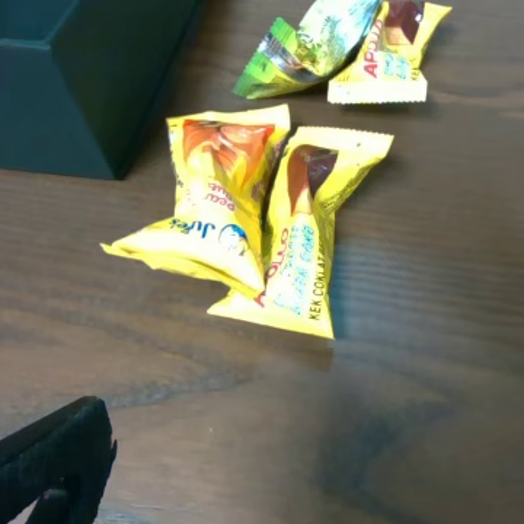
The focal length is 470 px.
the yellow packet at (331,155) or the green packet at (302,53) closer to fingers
closer: the yellow packet
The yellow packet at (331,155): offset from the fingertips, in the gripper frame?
1 mm to the left, 24 mm up, 150 mm forward
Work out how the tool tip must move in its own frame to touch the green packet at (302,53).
18 mm to the left, 67 mm up, 210 mm forward
